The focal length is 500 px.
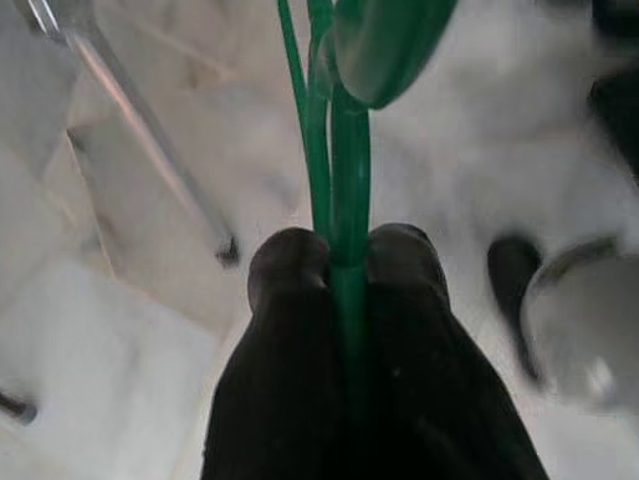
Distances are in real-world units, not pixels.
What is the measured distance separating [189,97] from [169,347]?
325 millimetres

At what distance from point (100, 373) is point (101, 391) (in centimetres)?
2.4

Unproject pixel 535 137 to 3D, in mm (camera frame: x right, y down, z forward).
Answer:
(250, -119, 588)

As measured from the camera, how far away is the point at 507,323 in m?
0.601

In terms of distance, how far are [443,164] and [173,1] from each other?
0.395m

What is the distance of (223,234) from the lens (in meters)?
0.628

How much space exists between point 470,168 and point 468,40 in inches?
5.88

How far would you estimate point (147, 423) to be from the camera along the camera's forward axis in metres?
0.664

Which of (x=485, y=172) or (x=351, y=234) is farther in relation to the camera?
(x=485, y=172)

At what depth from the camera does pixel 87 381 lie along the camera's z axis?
2.199 ft

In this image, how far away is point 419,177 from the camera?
23.74 inches

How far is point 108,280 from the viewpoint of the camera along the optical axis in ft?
2.157

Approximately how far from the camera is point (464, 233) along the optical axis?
603 mm

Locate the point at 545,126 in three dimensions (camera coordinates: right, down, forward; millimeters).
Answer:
(261, -131, 586)

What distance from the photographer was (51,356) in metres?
0.675

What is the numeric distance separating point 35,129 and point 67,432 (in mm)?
422

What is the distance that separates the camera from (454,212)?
1.976ft

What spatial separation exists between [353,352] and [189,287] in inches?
23.66

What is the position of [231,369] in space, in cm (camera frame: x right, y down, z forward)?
(-1.2, 1.8, 6.7)

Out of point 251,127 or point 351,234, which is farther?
point 251,127
